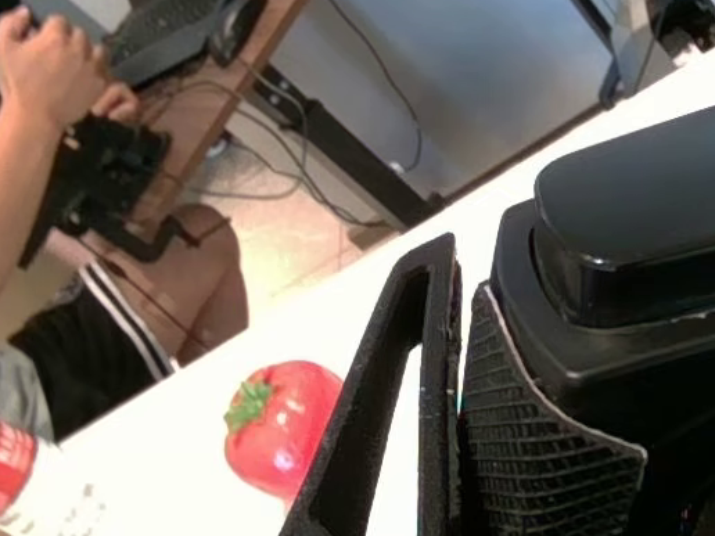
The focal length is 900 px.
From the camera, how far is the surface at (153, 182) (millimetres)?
1159 mm.

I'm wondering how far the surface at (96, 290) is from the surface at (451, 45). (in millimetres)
915 mm.

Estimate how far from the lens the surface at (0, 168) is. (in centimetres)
97 cm.

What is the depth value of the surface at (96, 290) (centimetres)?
135 cm.

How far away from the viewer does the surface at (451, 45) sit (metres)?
1.87 m.

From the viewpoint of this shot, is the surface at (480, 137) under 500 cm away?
Yes.

